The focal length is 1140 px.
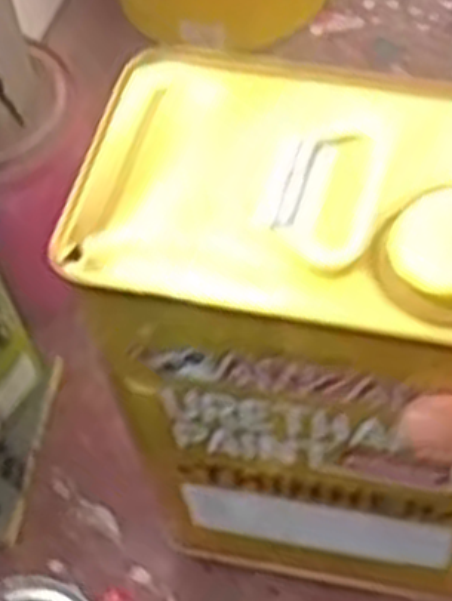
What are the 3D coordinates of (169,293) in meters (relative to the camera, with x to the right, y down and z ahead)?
(-0.018, -0.002, 0.373)

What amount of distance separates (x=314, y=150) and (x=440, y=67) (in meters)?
0.440

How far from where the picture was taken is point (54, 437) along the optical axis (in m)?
0.655

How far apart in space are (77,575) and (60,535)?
2.6cm

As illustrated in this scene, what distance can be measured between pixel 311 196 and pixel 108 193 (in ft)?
0.232

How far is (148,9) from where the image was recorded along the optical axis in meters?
0.818

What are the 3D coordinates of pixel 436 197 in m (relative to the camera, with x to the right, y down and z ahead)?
(0.071, -0.035, 0.381)

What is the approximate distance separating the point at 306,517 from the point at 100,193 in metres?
0.187

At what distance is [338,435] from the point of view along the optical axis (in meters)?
0.431

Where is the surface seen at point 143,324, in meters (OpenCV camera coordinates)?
(-0.028, 0.008, 0.396)

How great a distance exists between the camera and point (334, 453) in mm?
443

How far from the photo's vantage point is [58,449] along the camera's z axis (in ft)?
2.144

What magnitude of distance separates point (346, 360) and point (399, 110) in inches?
3.77

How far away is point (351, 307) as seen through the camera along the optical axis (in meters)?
0.366

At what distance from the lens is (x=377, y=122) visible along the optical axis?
0.408m

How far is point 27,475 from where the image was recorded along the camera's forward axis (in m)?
0.651

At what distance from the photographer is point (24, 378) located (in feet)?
2.145

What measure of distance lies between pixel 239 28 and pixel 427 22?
0.470ft
